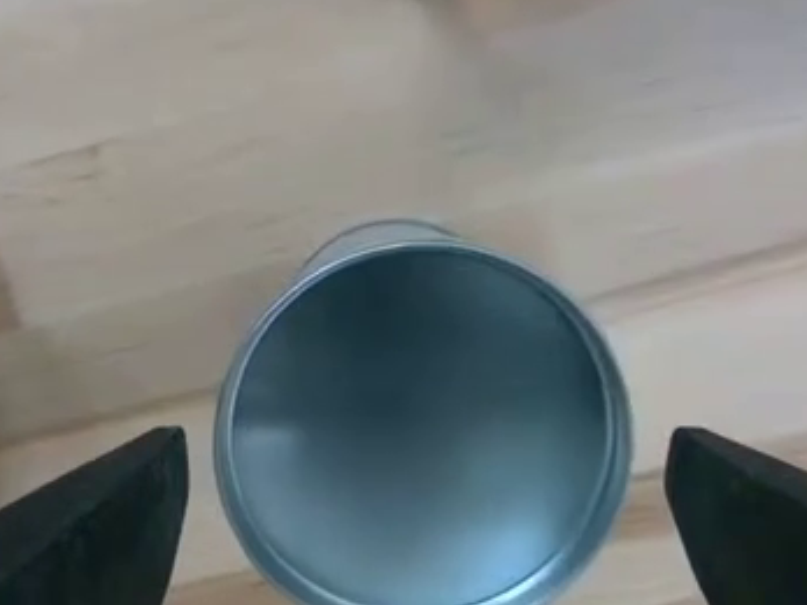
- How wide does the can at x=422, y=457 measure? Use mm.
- approx. 67 millimeters
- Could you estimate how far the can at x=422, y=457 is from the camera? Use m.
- approx. 0.127 meters
